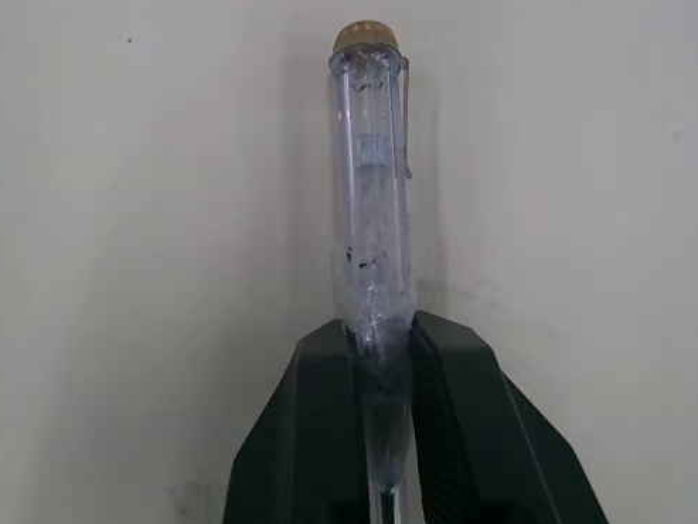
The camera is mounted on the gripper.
Now find how far the spot at pixel [392, 295] is from the spot at pixel [346, 167]. In inches, please. Format: JSON Answer: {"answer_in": 1.0}
Estimate how far the spot at pixel [415, 368] lies from the spot at pixel [408, 295] in the physical scene. In inches, please. Format: JSON Answer: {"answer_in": 0.5}
how far apart the spot at pixel [220, 225] and the spot at pixel [155, 442]
In inches, please. Format: JSON Answer: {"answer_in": 1.6}
